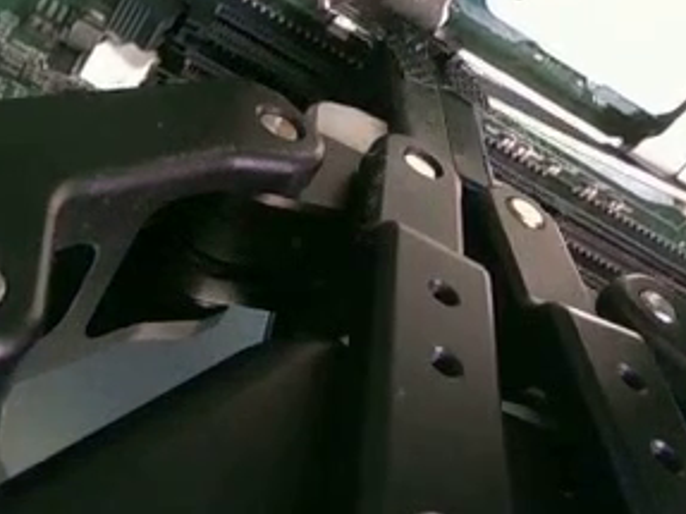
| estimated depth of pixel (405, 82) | 14 cm |
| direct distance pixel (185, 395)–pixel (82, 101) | 3 cm |
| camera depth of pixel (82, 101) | 10 cm |
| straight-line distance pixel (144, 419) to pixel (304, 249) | 4 cm |
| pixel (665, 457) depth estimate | 9 cm |
